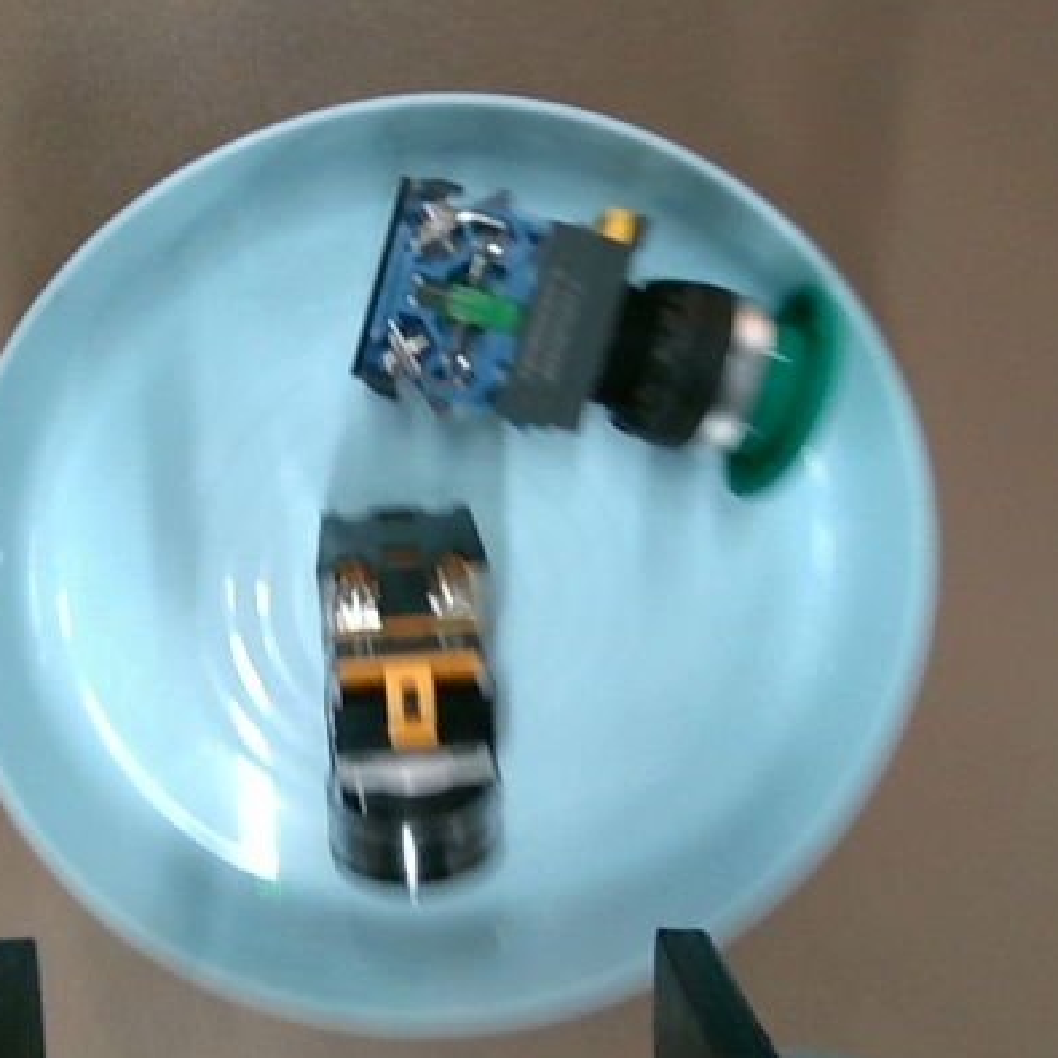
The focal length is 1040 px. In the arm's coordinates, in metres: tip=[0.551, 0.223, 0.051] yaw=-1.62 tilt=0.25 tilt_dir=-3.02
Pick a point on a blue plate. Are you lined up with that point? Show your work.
Blue plate: at (711, 652)
Going straight down, the gripper lands at: (354, 850)
Offset right in the picture ~ 0.076 m
Offset up in the picture ~ 0.021 m
Picture right, in the arm's axes = (cos(yaw), sin(yaw)) = (cos(-1.62), sin(-1.62)) = (-0.049, -0.999)
Picture up, in the arm's axes = (-sin(yaw), cos(yaw)) = (0.999, -0.049)
Move = offset right * picture right + offset up * picture up = 0.076 * (-0.049, -0.999) + 0.021 * (0.999, -0.049) = (0.017, -0.077) m
Target = tip + move = (0.551, 0.223) + (0.017, -0.077) = (0.568, 0.146) m
Distance to move = sqrt(0.017**2 + (-0.077)**2) = 0.079 m
Lined up (within 0.02 m)? 0.079 >= 0.02, so no
